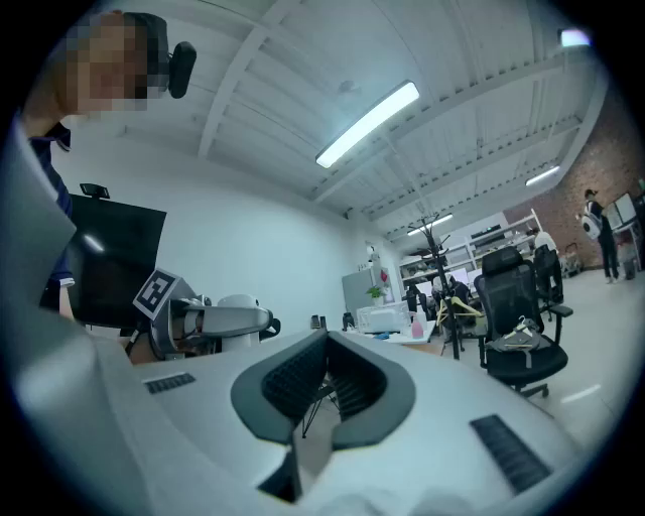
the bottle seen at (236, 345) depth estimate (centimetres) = 15
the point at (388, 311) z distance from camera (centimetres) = 120
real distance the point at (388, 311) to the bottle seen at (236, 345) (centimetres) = 130
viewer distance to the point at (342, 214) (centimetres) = 289
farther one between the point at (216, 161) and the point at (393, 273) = point at (393, 273)
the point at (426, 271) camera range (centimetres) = 339
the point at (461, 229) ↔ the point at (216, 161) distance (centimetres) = 524
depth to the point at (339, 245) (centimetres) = 244
